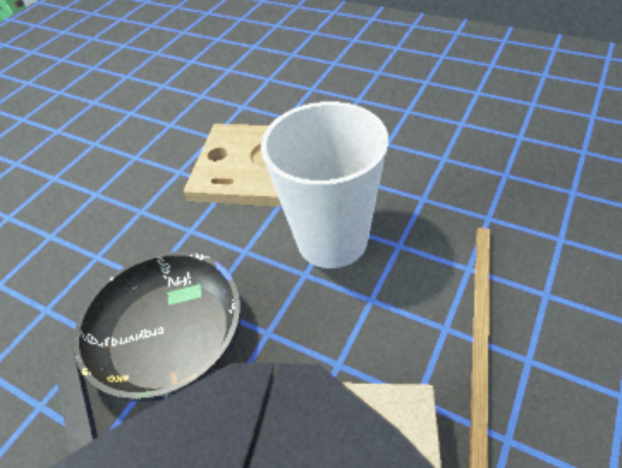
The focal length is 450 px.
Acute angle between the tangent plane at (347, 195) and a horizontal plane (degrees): 83 deg
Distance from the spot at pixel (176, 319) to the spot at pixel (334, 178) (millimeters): 163 millimeters
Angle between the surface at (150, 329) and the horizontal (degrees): 0 deg
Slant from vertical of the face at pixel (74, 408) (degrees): 89 deg
